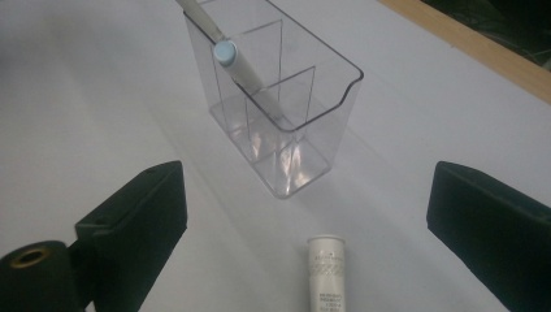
> Is it the spot at (157, 76) or the spot at (218, 120) that's closer to the camera?
the spot at (218, 120)
> What's the depth of the spot at (463, 252) in this frame, in mm?
79 mm
> Along the viewing direction, how far away is the spot at (455, 152), in mm?
265 mm
> Estimate how far from the lens the spot at (485, 56) is. (in mm)
382 mm
> What's the z-distance of the spot at (529, 33) from the camera, in mm?
1460 mm
> Is the spot at (260, 27) less than 100 mm away from where the picture was taken? (Y/N)
N
